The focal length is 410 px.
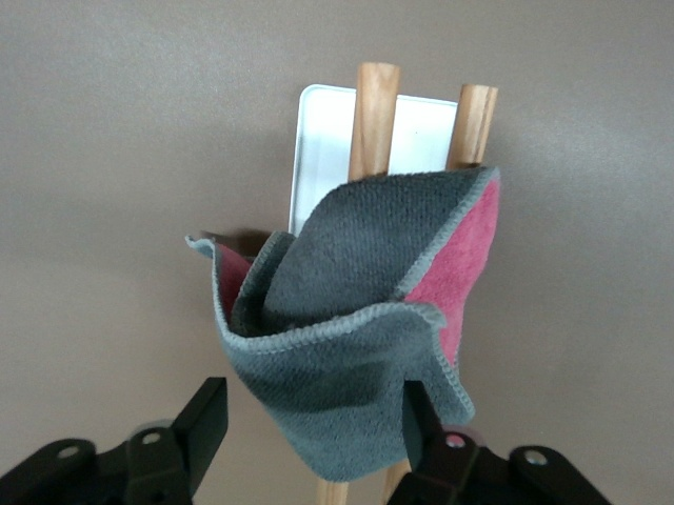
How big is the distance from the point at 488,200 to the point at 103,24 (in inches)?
9.62

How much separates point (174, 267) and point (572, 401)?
0.336 metres

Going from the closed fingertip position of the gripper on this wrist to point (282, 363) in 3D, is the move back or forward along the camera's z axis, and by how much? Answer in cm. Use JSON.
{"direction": "back", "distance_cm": 1.9}

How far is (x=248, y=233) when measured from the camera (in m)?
0.284

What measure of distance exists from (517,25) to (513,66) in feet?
0.076

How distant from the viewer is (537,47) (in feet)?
0.831

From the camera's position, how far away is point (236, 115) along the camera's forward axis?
25.9cm

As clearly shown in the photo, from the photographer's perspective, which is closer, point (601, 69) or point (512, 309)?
point (601, 69)

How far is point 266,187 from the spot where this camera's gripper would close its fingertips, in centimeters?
16.0

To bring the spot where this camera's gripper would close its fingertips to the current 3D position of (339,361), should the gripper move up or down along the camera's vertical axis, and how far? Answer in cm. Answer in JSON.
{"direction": "up", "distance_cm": 2.5}

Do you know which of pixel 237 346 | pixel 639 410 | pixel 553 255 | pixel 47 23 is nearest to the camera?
pixel 237 346

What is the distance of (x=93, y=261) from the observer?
28.6cm

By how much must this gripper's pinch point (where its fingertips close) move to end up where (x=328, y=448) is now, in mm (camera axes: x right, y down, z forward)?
(5, 17, 4)

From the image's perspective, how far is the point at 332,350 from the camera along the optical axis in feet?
0.476

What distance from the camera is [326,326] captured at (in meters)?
0.141

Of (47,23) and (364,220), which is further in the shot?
(47,23)

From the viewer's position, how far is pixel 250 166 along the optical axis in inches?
10.62

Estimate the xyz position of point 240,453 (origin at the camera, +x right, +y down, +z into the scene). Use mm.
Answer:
(-84, 167, 343)

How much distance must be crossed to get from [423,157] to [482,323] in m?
0.136

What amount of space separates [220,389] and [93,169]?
19.9cm

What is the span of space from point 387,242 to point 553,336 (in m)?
0.239

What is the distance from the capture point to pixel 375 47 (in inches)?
9.84

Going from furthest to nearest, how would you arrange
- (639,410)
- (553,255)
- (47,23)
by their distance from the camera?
(639,410) > (553,255) > (47,23)

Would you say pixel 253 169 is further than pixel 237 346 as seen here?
Yes

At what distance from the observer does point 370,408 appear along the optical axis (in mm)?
161

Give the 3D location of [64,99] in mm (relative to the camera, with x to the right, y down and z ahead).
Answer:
(-172, -99, 252)

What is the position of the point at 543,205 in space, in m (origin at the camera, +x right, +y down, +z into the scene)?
(0.143, -0.036, 0.285)
